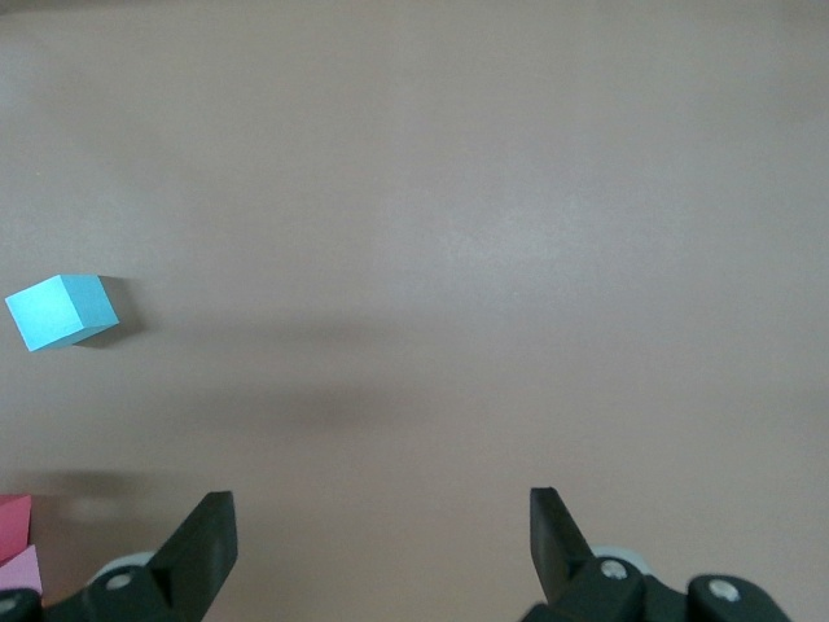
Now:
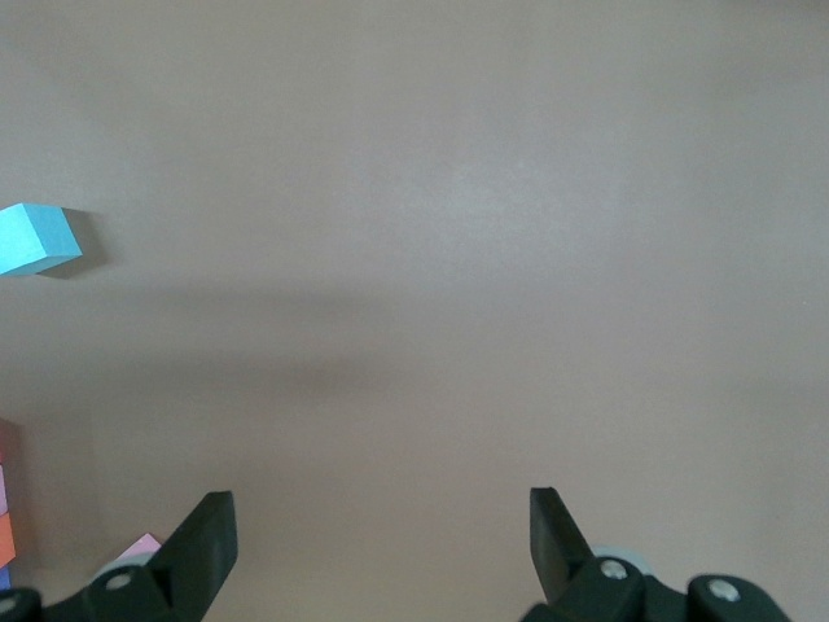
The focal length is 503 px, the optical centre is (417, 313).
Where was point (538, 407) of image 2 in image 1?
[606, 465]
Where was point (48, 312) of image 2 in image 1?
[85, 384]
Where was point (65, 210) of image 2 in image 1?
[102, 278]
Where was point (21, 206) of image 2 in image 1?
[58, 277]
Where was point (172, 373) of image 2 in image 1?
[212, 443]
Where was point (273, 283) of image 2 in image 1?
[316, 343]
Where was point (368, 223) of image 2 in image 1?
[413, 275]
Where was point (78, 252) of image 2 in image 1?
[115, 320]
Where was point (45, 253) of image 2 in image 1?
[83, 324]
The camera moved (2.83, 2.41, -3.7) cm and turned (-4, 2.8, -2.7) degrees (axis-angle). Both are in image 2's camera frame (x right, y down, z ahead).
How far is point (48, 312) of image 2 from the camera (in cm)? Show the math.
Match in image 1: (85, 384)
Lens distortion: small
Corrected for the turn = (85, 384) rotated by (4, -2.8, 2.7) degrees = (49, 334)
Shift in y = 334 − 312 = 22 px
Pixels from centre = 334 − 313 = 21 px
Depth = (focal length × move down − pixels from centre × move ahead) ÷ shift = (503 × 2.41 − 21 × (-3.7)) ÷ 22 = (1212.23 − (-77.7)) ÷ 22 = 1289.93 ÷ 22 = 58.6 cm
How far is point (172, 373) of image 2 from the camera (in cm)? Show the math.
Match in image 1: (212, 443)
Lens distortion: small
Corrected for the turn = (212, 443) rotated by (4, -2.8, 2.7) degrees = (181, 398)
Shift in y = 398 − 373 = 25 px
Pixels from centre = 398 − 313 = 85 px
Depth = (focal length × move down − pixels from centre × move ahead) ÷ shift = (503 × 2.41 − 85 × (-3.7)) ÷ 25 = (1212.23 − (-314.5)) ÷ 25 = 1526.73 ÷ 25 = 61.1 cm
